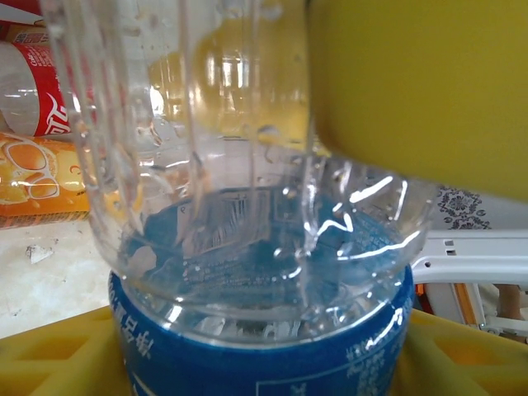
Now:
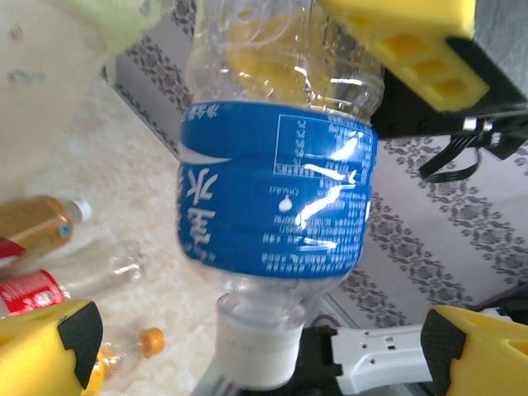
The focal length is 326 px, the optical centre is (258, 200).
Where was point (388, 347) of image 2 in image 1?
[447, 252]
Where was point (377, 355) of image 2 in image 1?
[434, 258]
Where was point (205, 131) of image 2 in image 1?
moved
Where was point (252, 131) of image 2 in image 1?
moved
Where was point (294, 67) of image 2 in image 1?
moved
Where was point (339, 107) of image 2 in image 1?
moved
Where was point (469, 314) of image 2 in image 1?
on the gripper
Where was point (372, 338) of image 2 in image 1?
[428, 242]
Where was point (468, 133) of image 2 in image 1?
moved
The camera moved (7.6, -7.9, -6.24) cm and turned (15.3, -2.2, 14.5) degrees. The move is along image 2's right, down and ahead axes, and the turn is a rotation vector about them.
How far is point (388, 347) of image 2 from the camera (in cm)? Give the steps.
In image 1: (447, 252)
Lens distortion: small
With the camera's turn undone = (447, 252) rotated by (-15.3, 2.2, -14.5) degrees = (496, 292)
Disparity in x = 496 - 388 = 108 px
Pixels from centre = 496 - 258 = 238 px
Depth = (focal length * move right - pixels from centre * move ahead) / disparity = (326 * 7.6 - 238 * (-6.24)) / 108 = (2477.6 - (-1485.12)) / 108 = 3962.72 / 108 = 36.7 cm
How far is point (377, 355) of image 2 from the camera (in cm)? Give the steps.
In image 1: (434, 258)
Lens distortion: small
With the camera's turn undone = (434, 258) rotated by (-15.3, 2.2, -14.5) degrees = (485, 302)
Disparity in x = 485 - 377 = 108 px
Pixels from centre = 485 - 258 = 227 px
Depth = (focal length * move right - pixels from centre * move ahead) / disparity = (326 * 7.6 - 227 * (-6.24)) / 108 = (2477.6 - (-1416.48)) / 108 = 3894.08 / 108 = 36.1 cm
